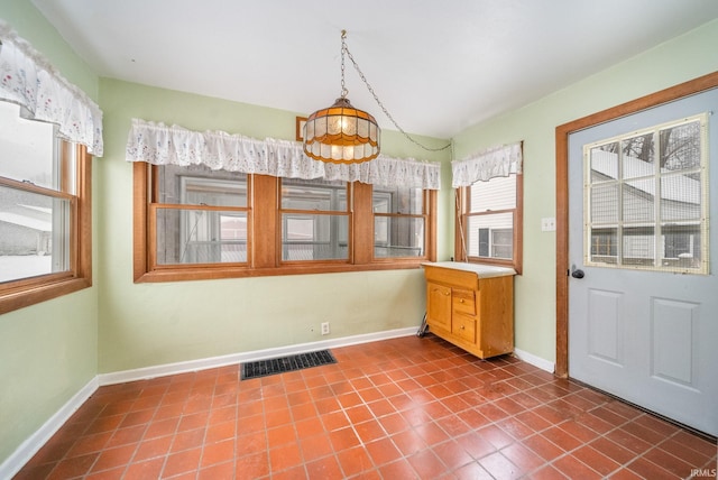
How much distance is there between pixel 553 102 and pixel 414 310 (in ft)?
8.32

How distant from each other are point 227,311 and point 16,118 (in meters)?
1.84

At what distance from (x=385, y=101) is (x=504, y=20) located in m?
1.16

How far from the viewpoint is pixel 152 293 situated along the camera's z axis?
2361 millimetres

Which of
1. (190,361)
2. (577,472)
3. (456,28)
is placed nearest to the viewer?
(577,472)

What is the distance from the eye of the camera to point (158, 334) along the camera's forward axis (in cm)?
238

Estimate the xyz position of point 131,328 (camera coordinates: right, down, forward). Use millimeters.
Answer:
(-1927, 747, 2311)

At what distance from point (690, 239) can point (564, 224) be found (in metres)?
0.71

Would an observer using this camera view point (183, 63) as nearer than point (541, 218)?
Yes

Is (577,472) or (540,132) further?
(540,132)

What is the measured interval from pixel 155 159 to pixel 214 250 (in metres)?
0.92

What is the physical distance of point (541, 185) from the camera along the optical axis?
99.8 inches

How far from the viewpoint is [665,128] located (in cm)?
181

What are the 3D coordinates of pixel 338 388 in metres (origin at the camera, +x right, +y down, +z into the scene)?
(-0.17, 1.19, 2.17)

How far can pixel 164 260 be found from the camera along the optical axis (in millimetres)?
2484

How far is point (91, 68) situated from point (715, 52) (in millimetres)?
4214

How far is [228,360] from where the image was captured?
2572mm

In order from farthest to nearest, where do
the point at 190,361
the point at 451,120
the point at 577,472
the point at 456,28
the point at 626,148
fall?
the point at 451,120
the point at 190,361
the point at 626,148
the point at 456,28
the point at 577,472

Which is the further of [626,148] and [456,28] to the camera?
[626,148]

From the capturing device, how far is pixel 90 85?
82.8 inches

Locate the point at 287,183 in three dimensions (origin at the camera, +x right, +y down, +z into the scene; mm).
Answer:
(-756, -602, 2893)

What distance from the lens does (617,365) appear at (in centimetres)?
205

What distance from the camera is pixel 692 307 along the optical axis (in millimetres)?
1713
